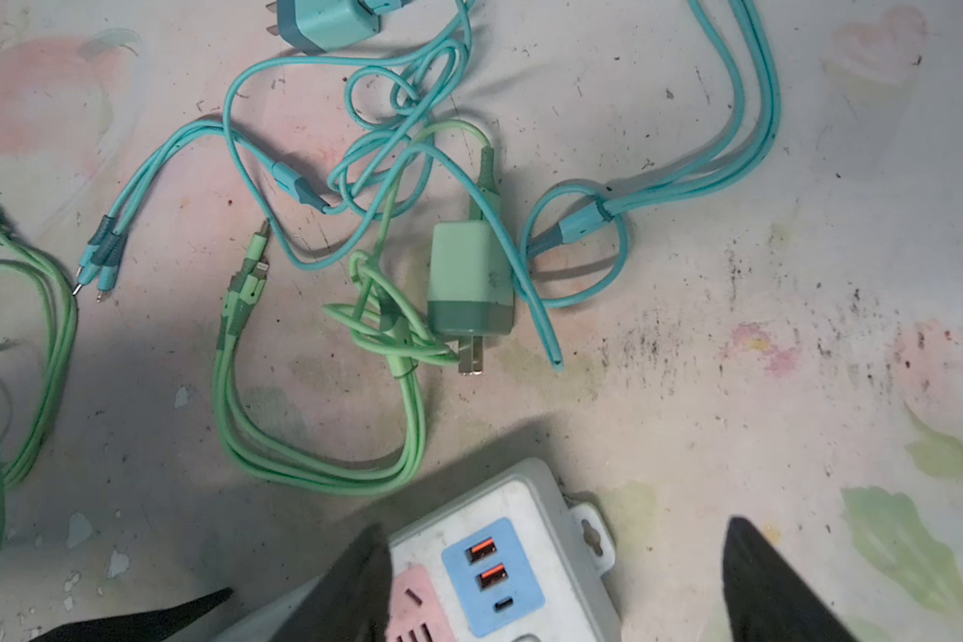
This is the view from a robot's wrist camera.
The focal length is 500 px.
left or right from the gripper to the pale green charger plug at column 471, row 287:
Left.
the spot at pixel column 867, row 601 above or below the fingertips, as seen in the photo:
Below.
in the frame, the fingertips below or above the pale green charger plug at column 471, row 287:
Below.
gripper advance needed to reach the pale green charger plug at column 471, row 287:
12 centimeters.
